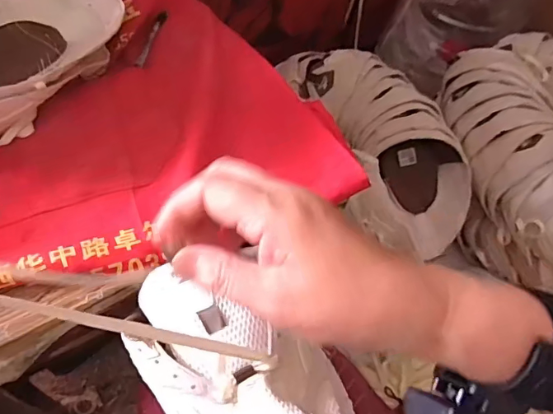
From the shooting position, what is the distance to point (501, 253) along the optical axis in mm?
904

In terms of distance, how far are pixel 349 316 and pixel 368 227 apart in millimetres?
473

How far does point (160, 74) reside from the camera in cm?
49.2

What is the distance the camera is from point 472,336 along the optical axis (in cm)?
24.1

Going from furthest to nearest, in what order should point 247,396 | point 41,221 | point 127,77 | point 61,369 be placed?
1. point 61,369
2. point 127,77
3. point 41,221
4. point 247,396

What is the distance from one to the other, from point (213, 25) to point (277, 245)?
398 millimetres

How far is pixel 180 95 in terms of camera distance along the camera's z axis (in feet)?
1.57

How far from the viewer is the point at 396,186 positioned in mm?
845

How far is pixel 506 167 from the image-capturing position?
0.80 m

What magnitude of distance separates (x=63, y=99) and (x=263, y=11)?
0.45 metres

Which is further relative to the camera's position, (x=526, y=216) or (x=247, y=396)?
(x=526, y=216)

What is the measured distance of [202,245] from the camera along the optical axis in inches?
9.91

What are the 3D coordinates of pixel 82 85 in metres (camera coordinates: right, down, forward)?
(-0.204, -0.129, 0.478)

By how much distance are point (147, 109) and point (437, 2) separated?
70.7 cm

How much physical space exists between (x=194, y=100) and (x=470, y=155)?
520mm

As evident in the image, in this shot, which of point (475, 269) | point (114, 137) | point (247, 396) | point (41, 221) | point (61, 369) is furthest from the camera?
point (475, 269)

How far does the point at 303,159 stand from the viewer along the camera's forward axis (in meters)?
0.46

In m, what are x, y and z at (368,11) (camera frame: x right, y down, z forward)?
(0.179, -0.403, 1.054)

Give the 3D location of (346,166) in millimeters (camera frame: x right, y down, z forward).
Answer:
(59, -37, 457)

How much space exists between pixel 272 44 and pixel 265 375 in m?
0.68

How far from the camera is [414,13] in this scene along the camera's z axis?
0.99 m

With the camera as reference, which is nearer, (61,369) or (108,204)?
(108,204)

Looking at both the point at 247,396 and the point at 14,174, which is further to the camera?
the point at 14,174
